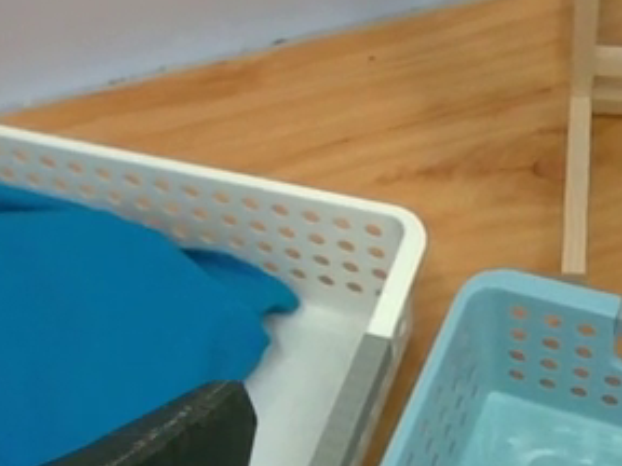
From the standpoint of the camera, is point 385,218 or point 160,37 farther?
point 160,37

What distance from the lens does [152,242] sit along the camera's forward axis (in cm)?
45.7

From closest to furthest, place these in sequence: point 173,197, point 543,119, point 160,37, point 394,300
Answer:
point 394,300 < point 173,197 < point 543,119 < point 160,37

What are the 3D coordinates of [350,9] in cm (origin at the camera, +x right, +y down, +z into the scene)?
(2.8, -14.4, 62.3)

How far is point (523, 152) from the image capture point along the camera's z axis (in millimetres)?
527

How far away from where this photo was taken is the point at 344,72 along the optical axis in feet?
1.941

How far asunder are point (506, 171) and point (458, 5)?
0.489 feet

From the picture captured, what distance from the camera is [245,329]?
434mm

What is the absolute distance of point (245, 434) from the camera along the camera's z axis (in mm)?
154

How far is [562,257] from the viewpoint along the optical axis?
0.452 m

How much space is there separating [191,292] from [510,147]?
0.673ft

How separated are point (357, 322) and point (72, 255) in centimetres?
13.4

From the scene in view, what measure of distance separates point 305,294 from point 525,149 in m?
0.156

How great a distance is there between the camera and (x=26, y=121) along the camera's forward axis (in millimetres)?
611

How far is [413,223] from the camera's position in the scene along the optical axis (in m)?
0.402

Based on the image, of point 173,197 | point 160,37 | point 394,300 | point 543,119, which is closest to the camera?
point 394,300

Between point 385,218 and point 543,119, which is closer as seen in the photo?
point 385,218

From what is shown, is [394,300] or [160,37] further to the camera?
[160,37]

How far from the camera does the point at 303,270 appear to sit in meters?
0.464

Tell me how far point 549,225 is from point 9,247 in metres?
0.263

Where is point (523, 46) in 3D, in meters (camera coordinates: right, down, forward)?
(0.134, -0.118, 0.582)

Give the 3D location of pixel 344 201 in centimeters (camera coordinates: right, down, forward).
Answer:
(1.6, -1.3, 41.7)
